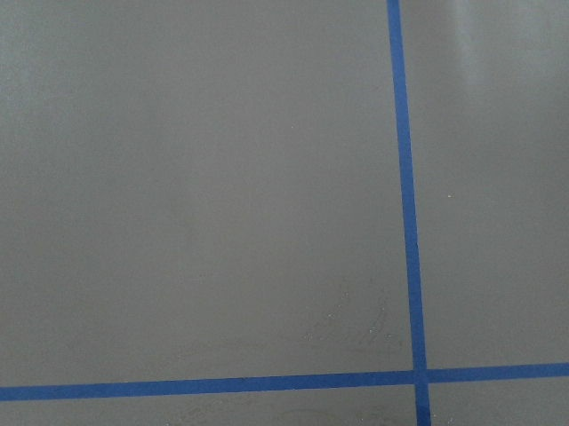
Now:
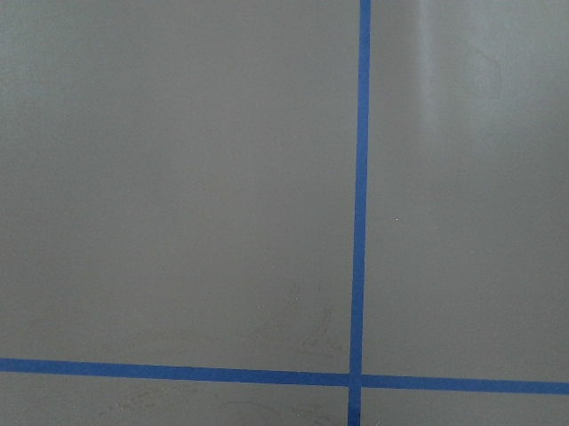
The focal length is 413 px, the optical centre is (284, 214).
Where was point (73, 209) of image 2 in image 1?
[96, 220]
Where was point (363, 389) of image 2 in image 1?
[430, 385]
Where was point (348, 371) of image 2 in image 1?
[411, 367]
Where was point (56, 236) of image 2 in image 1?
[82, 251]
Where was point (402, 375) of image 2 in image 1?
[472, 367]
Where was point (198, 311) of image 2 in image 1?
[243, 317]
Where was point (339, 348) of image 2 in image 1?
[399, 343]
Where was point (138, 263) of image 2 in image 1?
[172, 271]
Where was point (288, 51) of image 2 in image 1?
[309, 22]
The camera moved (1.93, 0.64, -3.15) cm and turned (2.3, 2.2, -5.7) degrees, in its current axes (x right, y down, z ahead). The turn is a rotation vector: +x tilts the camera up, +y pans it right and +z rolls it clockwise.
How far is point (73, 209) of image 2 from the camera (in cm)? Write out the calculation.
In image 1: (96, 220)
Lens distortion: small
Without the rotation = (96, 220) rotated by (-2.3, -2.2, 5.7) degrees = (76, 217)
Shift in y = 217 - 209 = 8 px, too small to triangulate
Depth by eye ≈ 34.6 cm
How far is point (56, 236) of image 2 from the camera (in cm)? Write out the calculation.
In image 1: (82, 251)
Lens distortion: small
Without the rotation = (82, 251) rotated by (-2.3, -2.2, 5.7) degrees = (58, 247)
Shift in y = 247 - 236 = 11 px
Pixels from centre = 247 - 214 = 33 px
Depth = (focal length · move down - pixels from centre · move ahead) / shift = (413 · 0.64 - 33 · (-3.15)) / 11 = (264.32 - (-103.95)) / 11 = 368.27 / 11 = 33.5 cm
